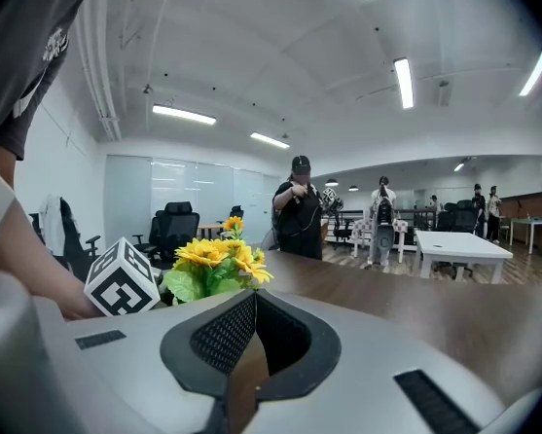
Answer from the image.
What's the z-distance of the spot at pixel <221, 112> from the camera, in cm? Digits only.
348.8
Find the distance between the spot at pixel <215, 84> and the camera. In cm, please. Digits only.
257.4
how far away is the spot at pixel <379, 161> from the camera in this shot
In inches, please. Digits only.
144.2
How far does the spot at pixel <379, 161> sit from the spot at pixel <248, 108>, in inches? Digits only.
160.9
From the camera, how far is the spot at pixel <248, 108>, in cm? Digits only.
359.2
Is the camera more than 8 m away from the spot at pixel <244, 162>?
No.
